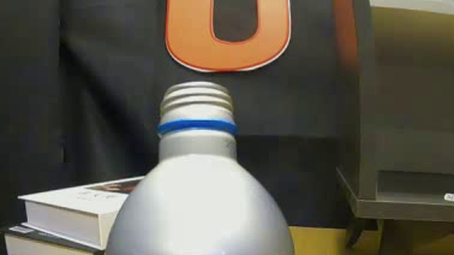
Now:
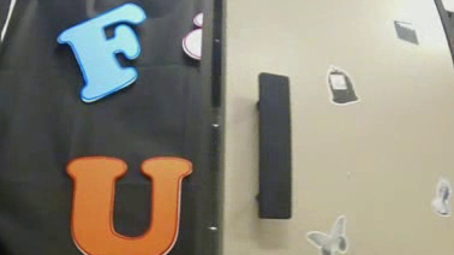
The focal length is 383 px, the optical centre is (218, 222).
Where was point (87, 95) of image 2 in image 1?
out of view
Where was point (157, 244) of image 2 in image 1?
[268, 47]
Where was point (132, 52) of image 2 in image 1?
out of view
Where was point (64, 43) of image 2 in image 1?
out of view
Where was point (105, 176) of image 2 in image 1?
out of view
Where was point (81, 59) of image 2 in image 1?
out of view
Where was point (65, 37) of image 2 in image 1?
out of view
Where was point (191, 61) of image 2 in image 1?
out of view
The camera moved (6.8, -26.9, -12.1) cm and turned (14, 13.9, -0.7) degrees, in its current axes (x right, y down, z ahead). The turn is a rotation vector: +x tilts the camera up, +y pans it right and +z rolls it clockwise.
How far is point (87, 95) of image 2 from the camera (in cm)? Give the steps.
Same point in image 1: out of view, so can't triangulate
Depth: about 96.7 cm
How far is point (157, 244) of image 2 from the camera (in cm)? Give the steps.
Same point in image 1: (268, 47)
Lens distortion: too large to triangulate
Depth: about 89.2 cm
